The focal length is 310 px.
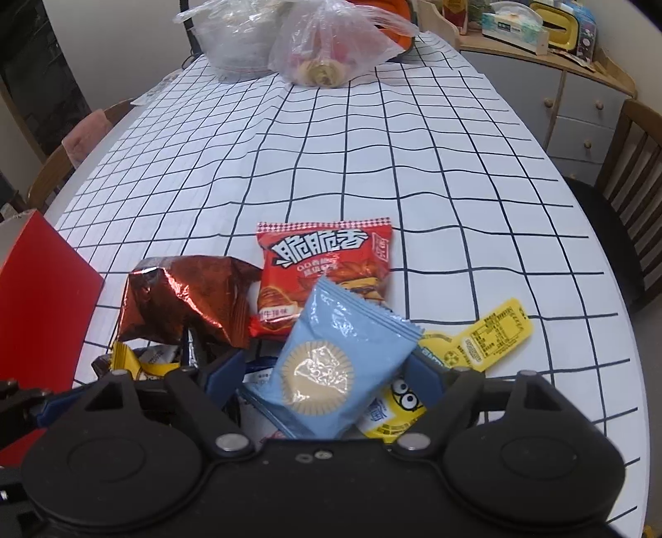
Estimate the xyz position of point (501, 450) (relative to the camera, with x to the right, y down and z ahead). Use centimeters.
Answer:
(3.6, 3.4, 4.8)

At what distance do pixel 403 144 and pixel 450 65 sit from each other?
0.317m

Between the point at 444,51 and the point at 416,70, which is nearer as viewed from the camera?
the point at 416,70

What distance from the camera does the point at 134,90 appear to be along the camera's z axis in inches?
31.81

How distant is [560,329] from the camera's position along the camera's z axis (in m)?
0.164

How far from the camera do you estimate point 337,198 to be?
0.838 feet

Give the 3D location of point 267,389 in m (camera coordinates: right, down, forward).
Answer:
(-0.028, 0.051, 0.138)

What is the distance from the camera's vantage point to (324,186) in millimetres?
268

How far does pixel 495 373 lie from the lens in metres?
0.159

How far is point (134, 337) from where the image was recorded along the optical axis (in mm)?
154

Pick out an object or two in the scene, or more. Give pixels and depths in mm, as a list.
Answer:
- light blue packet [331,356]: 137 mm
- yellow cartoon pouch [475,344]: 158 mm
- red bag [327,265]: 187 mm

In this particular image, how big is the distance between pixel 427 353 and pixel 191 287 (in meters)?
0.136

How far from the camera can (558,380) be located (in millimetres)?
146

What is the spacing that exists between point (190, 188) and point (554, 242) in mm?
364

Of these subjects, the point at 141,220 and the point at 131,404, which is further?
the point at 141,220

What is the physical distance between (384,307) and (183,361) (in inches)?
4.44

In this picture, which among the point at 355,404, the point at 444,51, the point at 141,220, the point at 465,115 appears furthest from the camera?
the point at 444,51

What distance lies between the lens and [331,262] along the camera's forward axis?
188 millimetres
